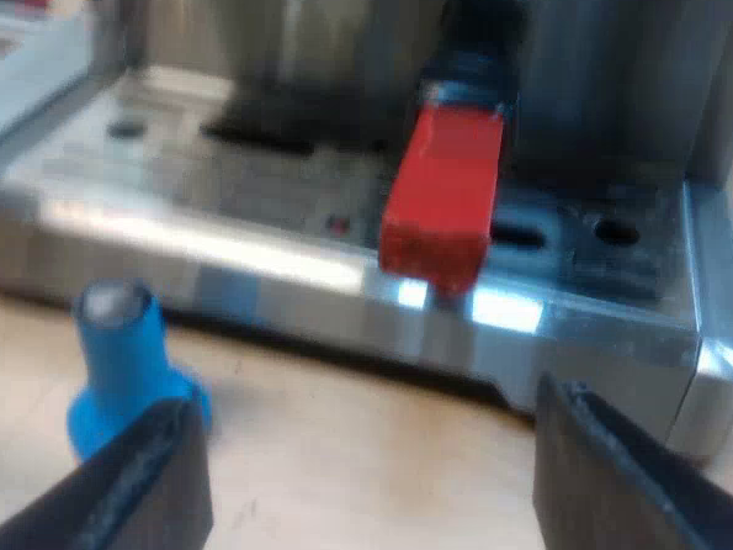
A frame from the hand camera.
* **the espresso machine located at (274, 265) depth (from camera):** 29 centimeters.
* **the table located at (335, 413) depth (from camera):** 30 centimeters.
* **the spot at pixel (33, 546) depth (from camera):** 7 centimeters.
* **the spot at pixel (484, 19) depth (from camera):** 23 centimeters.
* **the spot at pixel (224, 361) depth (from camera):** 32 centimeters.
* **the spot at pixel (667, 470) depth (from camera):** 9 centimeters.
* **more distant of the spot at pixel (447, 159) / the spot at pixel (628, 302):** The spot at pixel (628, 302).
